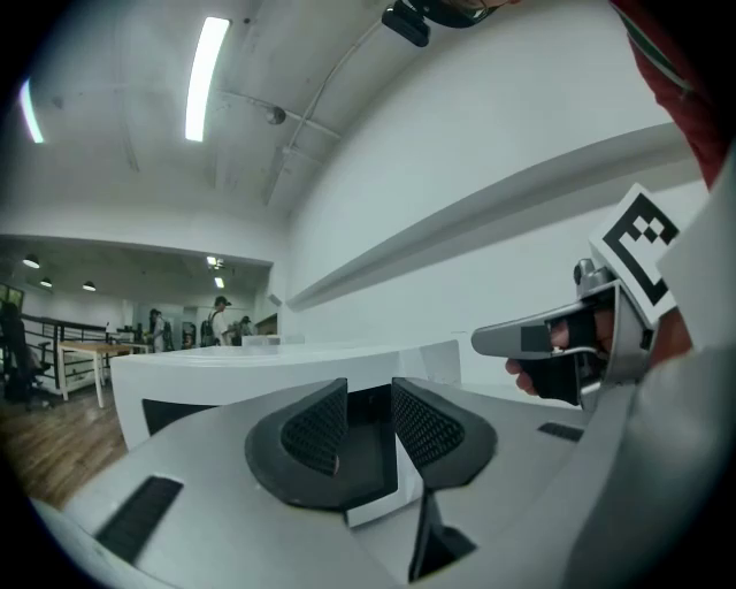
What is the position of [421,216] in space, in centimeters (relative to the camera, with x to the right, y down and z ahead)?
(22.8, -33.9, 71.7)

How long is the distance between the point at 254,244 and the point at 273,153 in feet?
4.219

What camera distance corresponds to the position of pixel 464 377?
66.5cm

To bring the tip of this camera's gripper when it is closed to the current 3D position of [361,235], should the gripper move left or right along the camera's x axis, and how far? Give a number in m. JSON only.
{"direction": "left", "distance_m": 0.059}

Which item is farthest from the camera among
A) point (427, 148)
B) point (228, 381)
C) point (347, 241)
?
point (347, 241)

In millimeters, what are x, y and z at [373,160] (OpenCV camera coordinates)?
(22, -918, 1030)

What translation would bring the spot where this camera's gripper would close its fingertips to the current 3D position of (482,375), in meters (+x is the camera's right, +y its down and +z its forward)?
(0.456, 0.287, 0.495)

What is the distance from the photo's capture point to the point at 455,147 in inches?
23.06

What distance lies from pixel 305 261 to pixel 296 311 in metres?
0.943

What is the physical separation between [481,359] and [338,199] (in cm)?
147.0

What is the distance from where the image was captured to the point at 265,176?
202.5 centimetres

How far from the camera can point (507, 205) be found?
565mm

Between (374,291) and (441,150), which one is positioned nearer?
(441,150)

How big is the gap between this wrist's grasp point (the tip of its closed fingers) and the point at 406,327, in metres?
0.859

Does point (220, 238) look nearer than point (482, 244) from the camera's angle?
No

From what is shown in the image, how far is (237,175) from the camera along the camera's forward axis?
186.7cm

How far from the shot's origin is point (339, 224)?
127.7 centimetres

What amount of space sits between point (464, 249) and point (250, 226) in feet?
9.240

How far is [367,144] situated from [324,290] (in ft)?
4.446

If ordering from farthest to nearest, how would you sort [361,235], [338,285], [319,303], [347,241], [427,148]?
[319,303] → [338,285] → [347,241] → [361,235] → [427,148]

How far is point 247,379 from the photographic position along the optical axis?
12.3 centimetres

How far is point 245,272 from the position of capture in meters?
4.326

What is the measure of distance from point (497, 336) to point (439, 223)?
74.2cm

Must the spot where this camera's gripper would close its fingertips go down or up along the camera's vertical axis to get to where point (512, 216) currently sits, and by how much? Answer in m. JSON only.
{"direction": "up", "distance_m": 0.363}

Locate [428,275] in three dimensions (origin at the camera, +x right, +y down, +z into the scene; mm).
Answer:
(297, -90, 856)

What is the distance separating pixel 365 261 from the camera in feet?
3.741

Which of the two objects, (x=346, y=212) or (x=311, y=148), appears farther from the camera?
(x=311, y=148)
